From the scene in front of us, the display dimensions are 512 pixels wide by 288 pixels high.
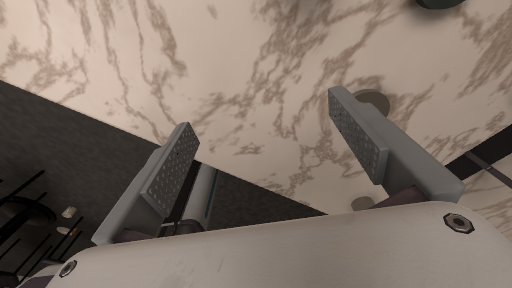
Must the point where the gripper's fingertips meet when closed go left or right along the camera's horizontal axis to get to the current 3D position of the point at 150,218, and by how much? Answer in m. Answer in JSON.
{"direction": "left", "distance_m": 0.054}

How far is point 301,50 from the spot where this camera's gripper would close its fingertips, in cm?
22.4

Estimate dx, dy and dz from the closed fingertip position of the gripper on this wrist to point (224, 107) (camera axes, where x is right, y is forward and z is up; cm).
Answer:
(-6.3, 22.6, 5.2)

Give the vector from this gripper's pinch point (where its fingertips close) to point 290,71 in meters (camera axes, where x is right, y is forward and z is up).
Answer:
(0.059, 0.184, 0.107)

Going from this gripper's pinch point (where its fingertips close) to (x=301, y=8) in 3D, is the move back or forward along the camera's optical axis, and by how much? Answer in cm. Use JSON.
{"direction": "forward", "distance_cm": 13.2}

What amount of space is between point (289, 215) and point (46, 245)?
3.34 m

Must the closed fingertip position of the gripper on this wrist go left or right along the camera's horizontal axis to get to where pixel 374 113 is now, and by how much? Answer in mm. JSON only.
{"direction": "right", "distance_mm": 57}

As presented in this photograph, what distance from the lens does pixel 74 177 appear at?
179.4 centimetres

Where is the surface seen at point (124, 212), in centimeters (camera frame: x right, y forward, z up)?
(-5.7, 8.2, -3.0)

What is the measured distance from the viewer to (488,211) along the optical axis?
0.56m

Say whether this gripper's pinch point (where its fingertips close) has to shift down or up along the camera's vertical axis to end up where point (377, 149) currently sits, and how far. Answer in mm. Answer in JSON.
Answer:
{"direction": "down", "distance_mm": 22}

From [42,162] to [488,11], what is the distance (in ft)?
8.77

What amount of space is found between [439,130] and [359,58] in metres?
0.25

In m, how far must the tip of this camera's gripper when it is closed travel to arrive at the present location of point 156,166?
0.08

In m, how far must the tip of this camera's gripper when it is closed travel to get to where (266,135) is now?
0.27

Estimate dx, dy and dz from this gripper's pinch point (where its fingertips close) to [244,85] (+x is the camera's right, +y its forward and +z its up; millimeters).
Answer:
(-22, 200, 87)

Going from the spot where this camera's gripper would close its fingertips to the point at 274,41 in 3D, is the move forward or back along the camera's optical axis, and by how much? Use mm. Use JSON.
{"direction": "forward", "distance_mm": 157}

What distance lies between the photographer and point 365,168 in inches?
3.58

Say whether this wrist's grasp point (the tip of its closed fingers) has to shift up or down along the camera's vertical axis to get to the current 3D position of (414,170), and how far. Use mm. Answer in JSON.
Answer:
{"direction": "down", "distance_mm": 28}

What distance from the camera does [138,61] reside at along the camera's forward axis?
323 mm
